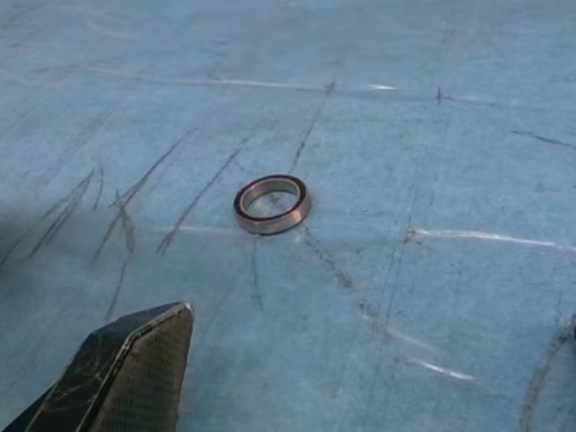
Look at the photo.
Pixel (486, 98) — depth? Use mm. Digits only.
172
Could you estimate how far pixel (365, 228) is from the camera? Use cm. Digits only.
14.1
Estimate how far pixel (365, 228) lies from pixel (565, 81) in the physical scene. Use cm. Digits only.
8.4
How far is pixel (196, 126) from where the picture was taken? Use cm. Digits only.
19.2
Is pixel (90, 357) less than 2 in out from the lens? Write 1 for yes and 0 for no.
0
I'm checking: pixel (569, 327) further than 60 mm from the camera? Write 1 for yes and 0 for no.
1
